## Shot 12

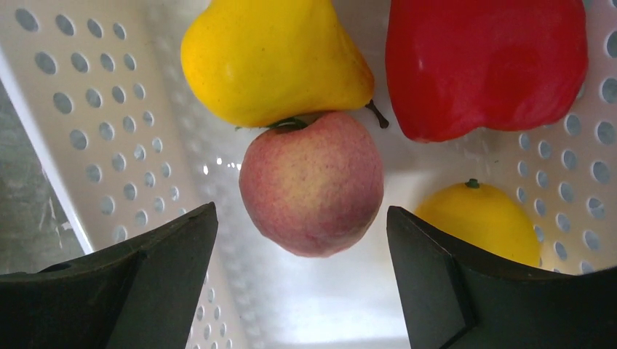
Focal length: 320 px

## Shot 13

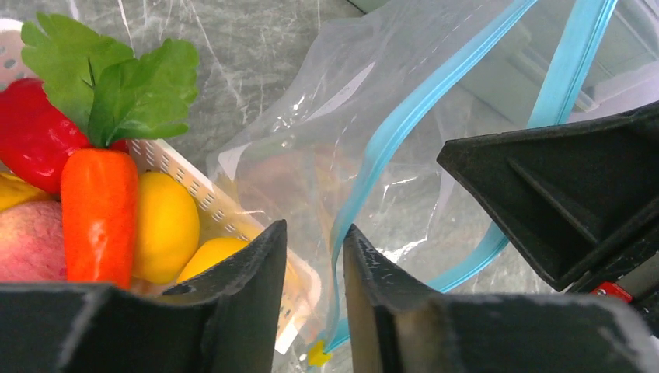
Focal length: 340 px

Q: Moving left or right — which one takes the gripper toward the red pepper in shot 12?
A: right
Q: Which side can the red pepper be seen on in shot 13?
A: left
